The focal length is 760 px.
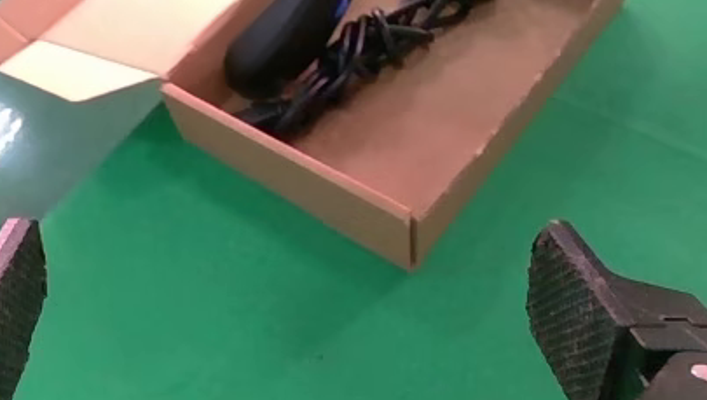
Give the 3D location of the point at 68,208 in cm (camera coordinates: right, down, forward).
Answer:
(-18.3, 0.6, 46.9)

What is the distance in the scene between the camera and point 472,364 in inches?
15.80

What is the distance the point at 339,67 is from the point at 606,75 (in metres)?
0.164

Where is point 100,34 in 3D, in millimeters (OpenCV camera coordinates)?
(-186, -122, 539)

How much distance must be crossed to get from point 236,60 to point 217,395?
8.07 inches

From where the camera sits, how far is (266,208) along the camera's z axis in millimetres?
459

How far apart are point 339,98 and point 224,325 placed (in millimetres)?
167

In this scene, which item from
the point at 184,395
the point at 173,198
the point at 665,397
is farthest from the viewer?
the point at 173,198

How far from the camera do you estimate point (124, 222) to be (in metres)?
0.460

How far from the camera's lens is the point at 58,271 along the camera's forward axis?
1.459 ft

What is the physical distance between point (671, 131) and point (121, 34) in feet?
1.188

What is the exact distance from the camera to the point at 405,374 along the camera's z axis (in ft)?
1.312

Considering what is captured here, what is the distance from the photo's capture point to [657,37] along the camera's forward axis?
0.510m

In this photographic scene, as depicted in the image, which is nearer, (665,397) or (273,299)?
(665,397)

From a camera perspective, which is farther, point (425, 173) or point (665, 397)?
point (425, 173)

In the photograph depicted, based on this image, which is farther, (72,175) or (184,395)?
(72,175)

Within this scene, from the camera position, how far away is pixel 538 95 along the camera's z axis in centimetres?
46.0

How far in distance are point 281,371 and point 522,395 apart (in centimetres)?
12.2

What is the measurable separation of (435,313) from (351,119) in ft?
0.459

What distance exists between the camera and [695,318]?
13.2cm

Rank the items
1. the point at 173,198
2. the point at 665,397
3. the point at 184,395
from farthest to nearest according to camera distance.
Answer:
the point at 173,198 → the point at 184,395 → the point at 665,397

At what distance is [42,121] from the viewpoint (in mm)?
516

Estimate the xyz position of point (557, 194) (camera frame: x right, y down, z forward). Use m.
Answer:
(0.113, -0.003, 0.452)
